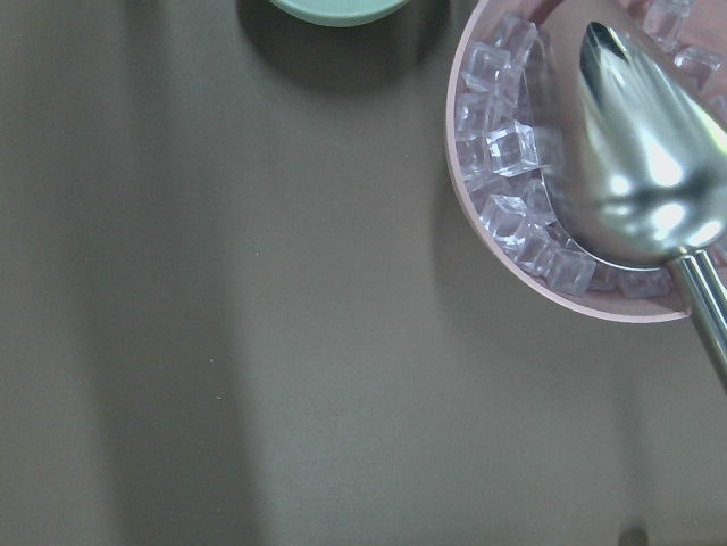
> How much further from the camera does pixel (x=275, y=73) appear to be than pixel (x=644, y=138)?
Pixel (x=275, y=73) is farther by 3 inches.
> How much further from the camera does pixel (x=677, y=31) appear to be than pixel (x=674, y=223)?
Pixel (x=677, y=31) is farther by 2 inches.
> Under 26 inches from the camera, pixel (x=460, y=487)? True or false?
True
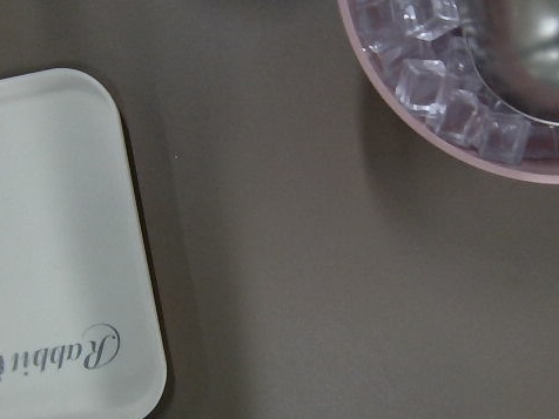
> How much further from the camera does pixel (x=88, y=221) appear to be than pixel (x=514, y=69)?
Pixel (x=88, y=221) is farther by 4 inches.
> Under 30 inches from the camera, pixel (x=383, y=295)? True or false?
True
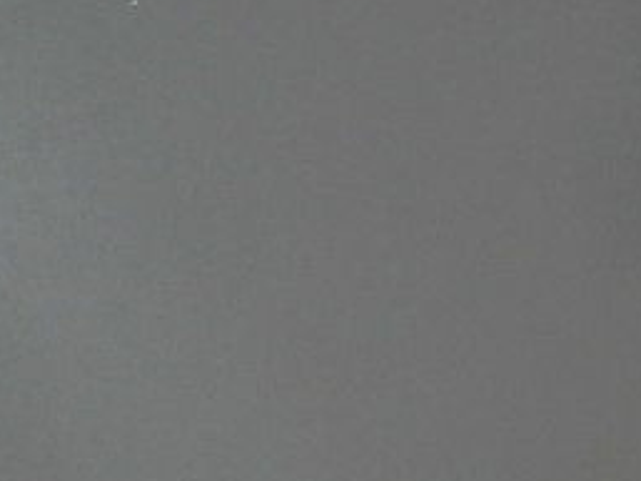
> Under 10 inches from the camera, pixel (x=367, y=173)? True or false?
False
